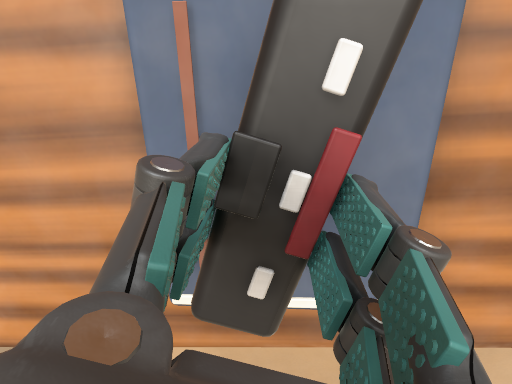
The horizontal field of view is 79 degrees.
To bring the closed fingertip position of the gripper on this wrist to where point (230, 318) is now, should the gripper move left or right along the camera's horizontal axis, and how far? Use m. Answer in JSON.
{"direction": "left", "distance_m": 0.020}

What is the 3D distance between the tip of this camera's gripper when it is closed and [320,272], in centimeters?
3.0

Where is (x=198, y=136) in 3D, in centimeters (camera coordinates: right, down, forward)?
(-3.7, -3.5, 19.8)

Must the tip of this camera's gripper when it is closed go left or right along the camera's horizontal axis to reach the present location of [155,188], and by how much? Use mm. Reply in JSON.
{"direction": "left", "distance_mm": 33}

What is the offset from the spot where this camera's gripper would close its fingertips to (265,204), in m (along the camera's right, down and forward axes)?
(-0.003, -0.008, 0.006)

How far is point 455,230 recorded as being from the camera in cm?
24.6

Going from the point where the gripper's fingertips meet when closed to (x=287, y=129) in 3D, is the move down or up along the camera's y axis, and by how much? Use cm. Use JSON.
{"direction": "up", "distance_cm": 3.7}

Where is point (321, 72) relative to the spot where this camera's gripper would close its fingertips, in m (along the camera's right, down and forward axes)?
(0.017, -0.056, -0.016)

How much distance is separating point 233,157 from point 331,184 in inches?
1.61

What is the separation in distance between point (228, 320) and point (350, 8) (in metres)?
0.15

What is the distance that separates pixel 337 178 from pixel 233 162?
0.138 ft

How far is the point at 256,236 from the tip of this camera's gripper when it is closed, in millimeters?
16

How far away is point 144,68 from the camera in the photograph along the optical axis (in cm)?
18.6

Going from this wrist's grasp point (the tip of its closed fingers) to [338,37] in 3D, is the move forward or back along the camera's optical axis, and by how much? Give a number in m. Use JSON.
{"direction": "back", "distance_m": 0.020}

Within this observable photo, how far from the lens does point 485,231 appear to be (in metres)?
0.24

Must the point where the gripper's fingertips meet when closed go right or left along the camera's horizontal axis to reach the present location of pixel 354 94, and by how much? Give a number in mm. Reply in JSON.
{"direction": "right", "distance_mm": 29}

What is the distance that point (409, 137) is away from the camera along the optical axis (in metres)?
0.19

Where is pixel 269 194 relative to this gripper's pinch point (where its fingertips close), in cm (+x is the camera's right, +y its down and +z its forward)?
(-0.1, -1.2, 0.4)

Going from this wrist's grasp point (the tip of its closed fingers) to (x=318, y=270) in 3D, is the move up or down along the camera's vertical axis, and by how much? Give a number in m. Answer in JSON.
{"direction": "down", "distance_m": 0.021}

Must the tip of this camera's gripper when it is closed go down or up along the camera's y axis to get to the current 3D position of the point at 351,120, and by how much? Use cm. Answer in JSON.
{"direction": "up", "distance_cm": 4.0}
